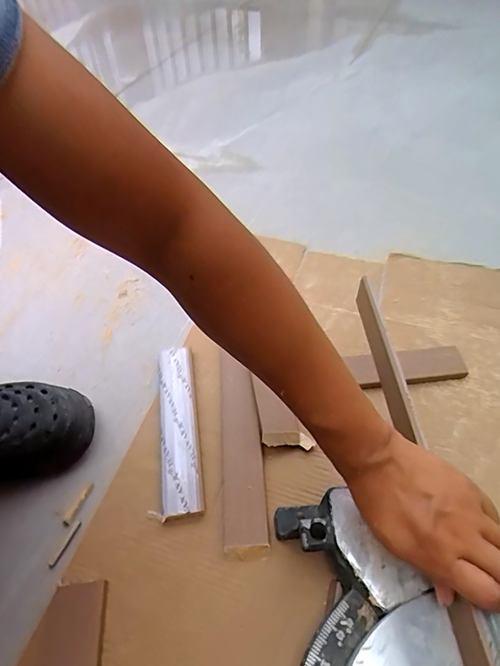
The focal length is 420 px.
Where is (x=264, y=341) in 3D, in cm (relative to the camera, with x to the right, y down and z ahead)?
(1.1, 0.7, 33.3)

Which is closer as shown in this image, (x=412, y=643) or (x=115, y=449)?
(x=412, y=643)

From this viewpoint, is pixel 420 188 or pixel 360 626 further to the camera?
pixel 420 188

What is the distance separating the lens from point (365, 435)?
34.2cm

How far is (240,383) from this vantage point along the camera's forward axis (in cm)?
58.3

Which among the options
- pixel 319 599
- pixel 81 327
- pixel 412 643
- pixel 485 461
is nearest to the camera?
pixel 412 643

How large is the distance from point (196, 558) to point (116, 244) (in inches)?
13.63

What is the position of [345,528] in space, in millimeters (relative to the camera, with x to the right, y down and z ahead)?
(91, 186, 399)

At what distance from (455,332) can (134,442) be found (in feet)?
1.618

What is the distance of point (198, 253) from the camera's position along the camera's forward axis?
1.035 ft

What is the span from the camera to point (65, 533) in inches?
18.70

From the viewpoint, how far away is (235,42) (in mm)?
2453

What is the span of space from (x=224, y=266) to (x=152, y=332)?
37.3 centimetres

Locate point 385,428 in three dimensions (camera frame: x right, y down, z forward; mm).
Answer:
(115, 81, 356)

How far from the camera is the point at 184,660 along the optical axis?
40.2 cm

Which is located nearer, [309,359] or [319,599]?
[309,359]

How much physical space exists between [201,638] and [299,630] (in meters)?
0.098

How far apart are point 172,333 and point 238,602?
368 mm

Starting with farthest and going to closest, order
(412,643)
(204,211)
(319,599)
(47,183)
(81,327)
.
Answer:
(81,327), (319,599), (412,643), (204,211), (47,183)

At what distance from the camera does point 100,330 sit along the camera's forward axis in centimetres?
67.8

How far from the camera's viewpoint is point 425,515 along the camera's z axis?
33.2 centimetres

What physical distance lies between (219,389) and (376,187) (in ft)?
2.759

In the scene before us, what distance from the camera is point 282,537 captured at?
1.504 ft
